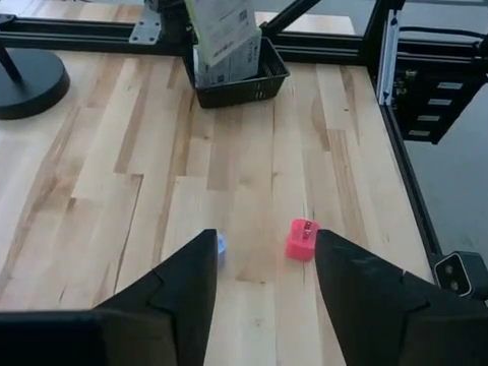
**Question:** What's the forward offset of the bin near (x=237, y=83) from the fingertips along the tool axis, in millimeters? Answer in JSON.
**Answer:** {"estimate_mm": 421}

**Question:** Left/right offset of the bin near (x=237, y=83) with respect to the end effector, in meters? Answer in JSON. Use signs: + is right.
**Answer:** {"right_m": -0.012}

